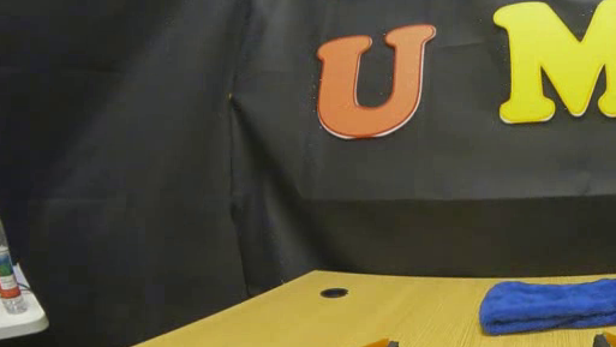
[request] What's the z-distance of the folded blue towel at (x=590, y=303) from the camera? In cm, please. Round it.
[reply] About 37 cm
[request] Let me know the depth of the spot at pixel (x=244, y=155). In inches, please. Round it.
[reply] About 41 in
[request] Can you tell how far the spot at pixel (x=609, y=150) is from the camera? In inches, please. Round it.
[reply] About 20 in
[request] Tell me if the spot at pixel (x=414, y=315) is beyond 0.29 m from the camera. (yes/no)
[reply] Yes
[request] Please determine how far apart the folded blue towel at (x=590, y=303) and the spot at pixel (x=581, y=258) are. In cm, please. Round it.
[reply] About 23 cm
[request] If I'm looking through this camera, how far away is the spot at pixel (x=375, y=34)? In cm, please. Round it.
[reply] About 87 cm
